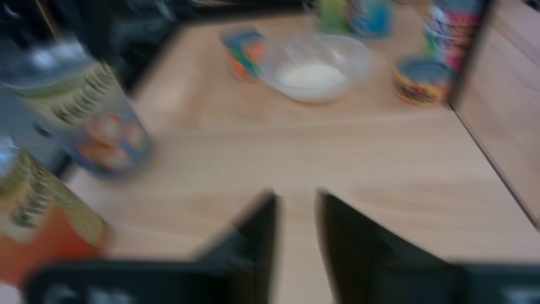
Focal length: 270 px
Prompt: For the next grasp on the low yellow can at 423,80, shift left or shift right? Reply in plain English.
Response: I'd say right.

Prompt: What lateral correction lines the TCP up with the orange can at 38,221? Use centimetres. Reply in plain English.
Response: Roughly 15.4 centimeters left.

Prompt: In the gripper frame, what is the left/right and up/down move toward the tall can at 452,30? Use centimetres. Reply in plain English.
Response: 22.6 centimeters right and 8.7 centimeters up.

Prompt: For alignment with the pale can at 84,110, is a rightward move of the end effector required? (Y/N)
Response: N

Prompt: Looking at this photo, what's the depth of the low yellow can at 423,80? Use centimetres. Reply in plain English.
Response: Depth: 34.0 centimeters.

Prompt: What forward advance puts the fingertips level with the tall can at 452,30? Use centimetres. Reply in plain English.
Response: Roughly 29.4 centimeters.

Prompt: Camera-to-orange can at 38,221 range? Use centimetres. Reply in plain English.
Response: Its depth is about 16.6 centimeters.

